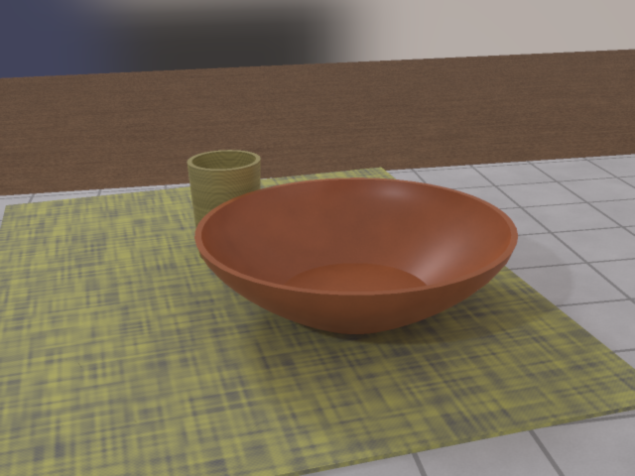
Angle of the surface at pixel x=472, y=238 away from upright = 43°
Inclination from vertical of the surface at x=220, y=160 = 2°
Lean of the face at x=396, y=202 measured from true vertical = 37°
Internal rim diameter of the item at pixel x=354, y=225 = 16.2 centimetres
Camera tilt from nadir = 68°
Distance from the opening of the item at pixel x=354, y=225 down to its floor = 4.0 centimetres
